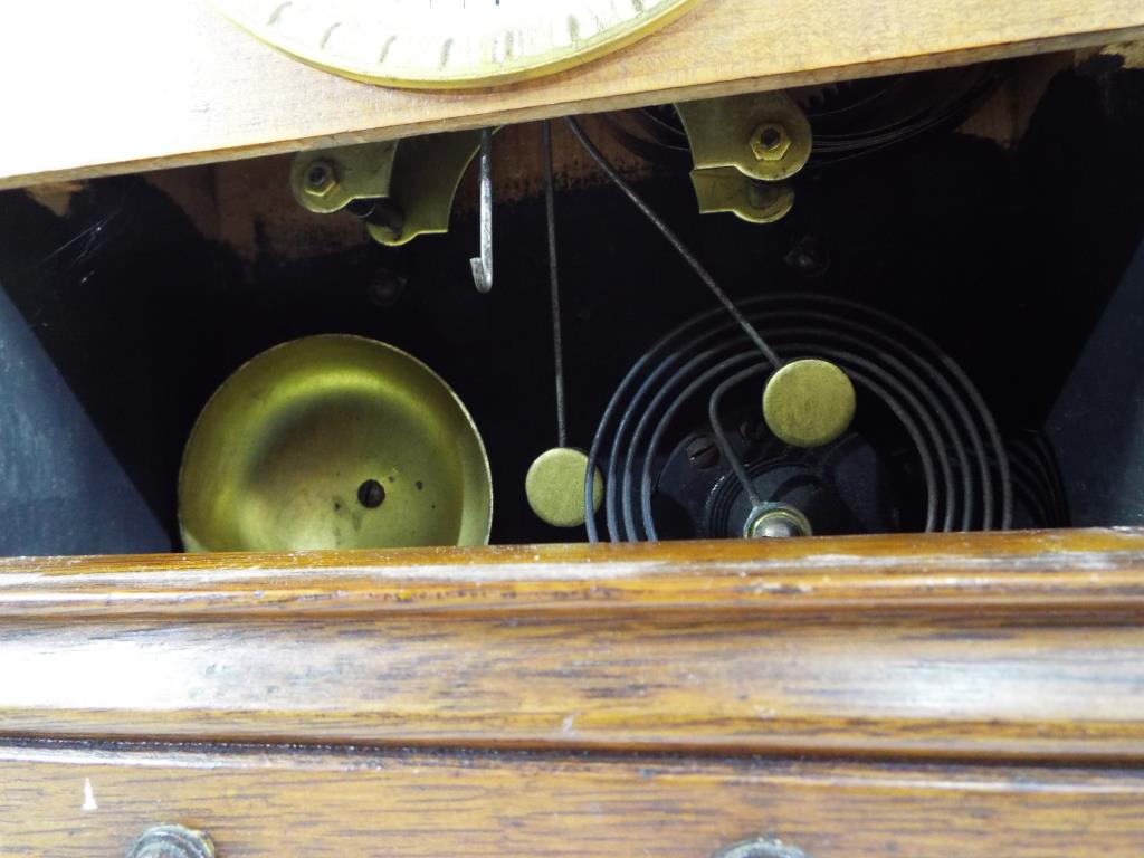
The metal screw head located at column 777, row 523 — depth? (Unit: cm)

around 26.8 centimeters

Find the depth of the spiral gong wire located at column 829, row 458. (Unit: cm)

around 29.7 centimeters

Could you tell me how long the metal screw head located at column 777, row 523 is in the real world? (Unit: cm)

around 1.3 centimeters

